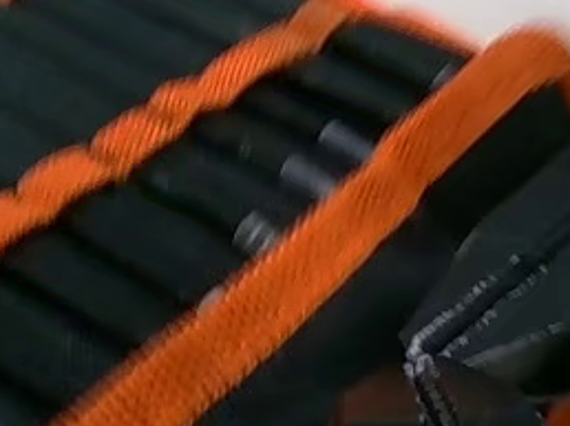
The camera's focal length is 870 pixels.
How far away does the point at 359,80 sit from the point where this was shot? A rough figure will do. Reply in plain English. The camera sees the point at 359,80 at a depth of 18 centimeters.
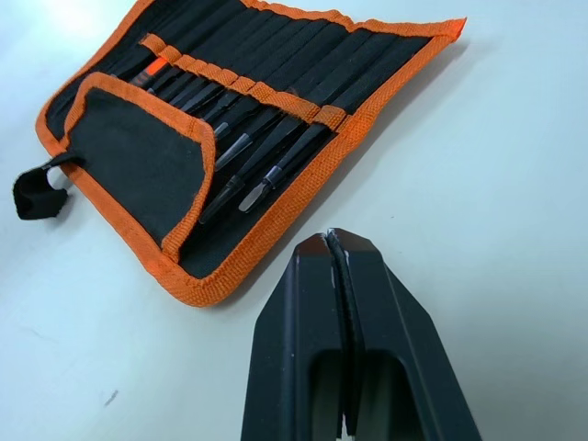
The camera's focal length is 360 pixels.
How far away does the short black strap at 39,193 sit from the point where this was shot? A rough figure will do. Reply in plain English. The camera sees the short black strap at 39,193 at a depth of 18 centimeters.
